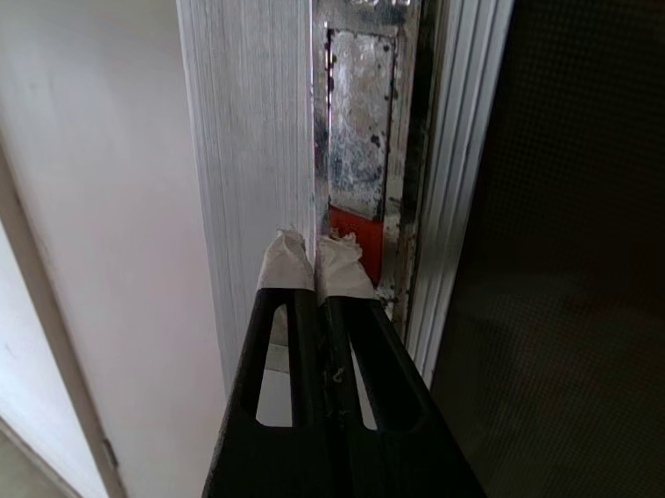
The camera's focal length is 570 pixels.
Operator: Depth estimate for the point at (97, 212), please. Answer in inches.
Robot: 25.3
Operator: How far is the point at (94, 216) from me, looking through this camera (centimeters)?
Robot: 65.3
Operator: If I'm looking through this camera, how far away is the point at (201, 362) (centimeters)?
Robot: 66.3
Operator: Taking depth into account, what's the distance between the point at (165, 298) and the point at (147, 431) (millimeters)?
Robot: 382
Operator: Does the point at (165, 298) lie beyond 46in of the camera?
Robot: Nope
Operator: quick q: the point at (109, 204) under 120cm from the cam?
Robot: Yep
